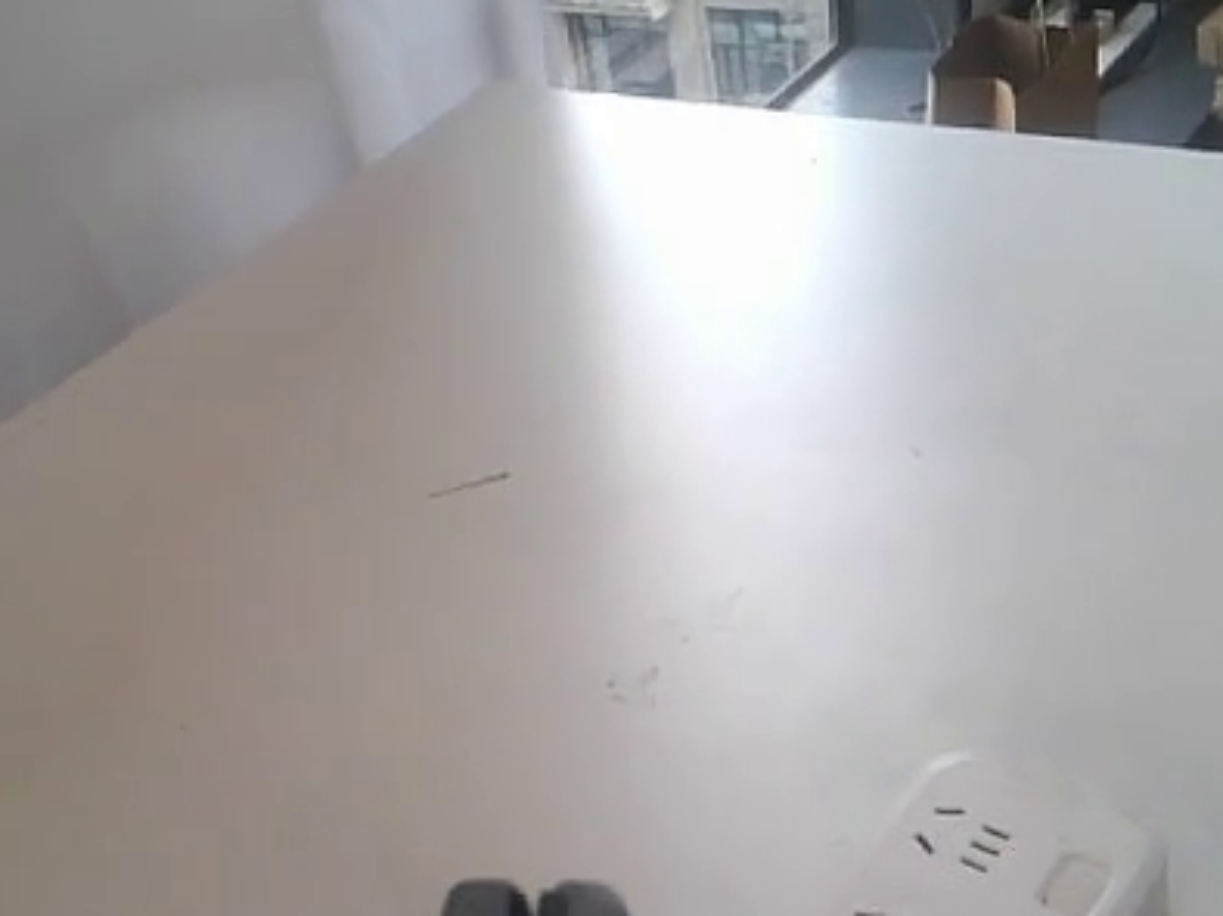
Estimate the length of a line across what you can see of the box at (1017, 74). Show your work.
Actual size ~ 17.6 cm
Opposite edges: (933, 67), (1100, 81)
Apparent size = sqrt((1100 - 933)**2 + (81 - 67)**2) = 168 px
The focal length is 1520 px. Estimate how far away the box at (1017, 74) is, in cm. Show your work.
Depth = focal length * actual size / apparent size = 1520 * 17.6 / 168 = 159.2 cm
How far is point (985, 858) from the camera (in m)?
0.385
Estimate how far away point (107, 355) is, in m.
0.761
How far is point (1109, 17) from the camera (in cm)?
203.6
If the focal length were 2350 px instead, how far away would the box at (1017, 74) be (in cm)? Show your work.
Depth = focal length * actual size / apparent size = 2350 * 17.6 / 168 = 246.2 cm
